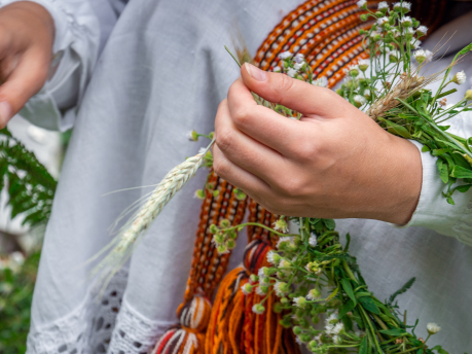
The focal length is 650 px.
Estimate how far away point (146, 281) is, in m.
0.60
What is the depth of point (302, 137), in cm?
40.2
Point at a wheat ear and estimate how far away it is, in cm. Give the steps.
Position in the image: (144, 218)
Edges: (95, 279), (211, 141)
Apparent size = √((211 − 95)² + (279 − 141)²) = 180 px
Physical size ≈ 11.5 cm
Distance from the camera = focal length × physical size ÷ apparent size = 650 × 11.5 ÷ 180 = 41.5 cm
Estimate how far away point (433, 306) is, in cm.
54.3
